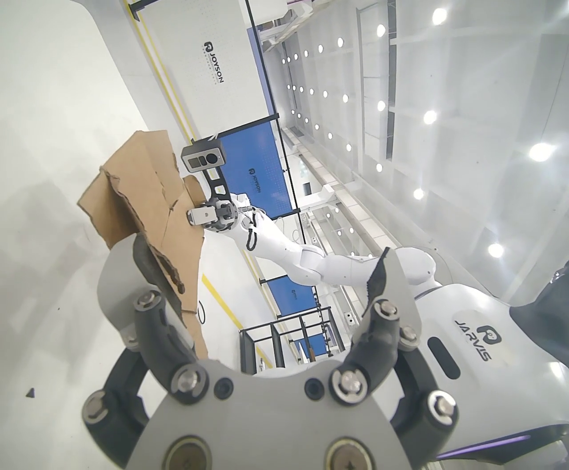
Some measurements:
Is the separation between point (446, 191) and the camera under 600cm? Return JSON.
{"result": true}
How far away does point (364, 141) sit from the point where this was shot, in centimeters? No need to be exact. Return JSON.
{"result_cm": 561}
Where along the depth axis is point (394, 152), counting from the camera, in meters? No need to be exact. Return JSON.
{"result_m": 4.89}
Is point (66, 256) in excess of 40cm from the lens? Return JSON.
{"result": false}
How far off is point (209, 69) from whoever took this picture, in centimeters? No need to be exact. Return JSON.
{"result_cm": 228}
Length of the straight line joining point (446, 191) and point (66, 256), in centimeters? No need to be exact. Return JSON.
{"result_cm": 536}
